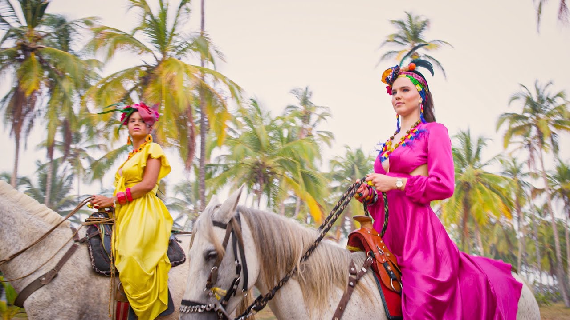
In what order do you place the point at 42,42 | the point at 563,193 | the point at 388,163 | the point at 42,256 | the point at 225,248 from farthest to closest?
the point at 563,193 > the point at 42,42 > the point at 42,256 > the point at 388,163 > the point at 225,248

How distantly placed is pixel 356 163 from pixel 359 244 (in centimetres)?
3202

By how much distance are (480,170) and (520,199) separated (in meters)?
8.80

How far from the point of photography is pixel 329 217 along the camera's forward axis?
260 cm

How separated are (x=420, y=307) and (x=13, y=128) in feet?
72.3

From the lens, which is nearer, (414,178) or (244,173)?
(414,178)

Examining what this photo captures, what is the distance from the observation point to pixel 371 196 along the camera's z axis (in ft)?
8.89

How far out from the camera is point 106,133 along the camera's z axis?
16.3m

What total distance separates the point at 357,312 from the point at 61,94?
20.9m

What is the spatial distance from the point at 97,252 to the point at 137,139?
1.11 metres

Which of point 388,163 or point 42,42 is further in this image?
point 42,42

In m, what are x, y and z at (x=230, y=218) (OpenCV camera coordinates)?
(-0.32, 0.33, 2.15)

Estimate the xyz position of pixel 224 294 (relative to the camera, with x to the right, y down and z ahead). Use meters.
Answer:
(-0.33, 0.73, 2.04)

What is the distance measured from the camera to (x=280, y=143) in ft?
70.7

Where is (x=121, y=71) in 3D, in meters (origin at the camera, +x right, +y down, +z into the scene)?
(-6.33, -3.42, 14.48)

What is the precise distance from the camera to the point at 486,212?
2341cm

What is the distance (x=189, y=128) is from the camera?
52.0ft

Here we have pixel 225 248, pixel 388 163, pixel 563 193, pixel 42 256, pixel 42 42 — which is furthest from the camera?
pixel 563 193

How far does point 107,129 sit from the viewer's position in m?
16.0

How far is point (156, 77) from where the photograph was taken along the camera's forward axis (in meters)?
14.8

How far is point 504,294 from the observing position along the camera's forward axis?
2408 mm

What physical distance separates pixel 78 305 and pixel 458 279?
119 inches
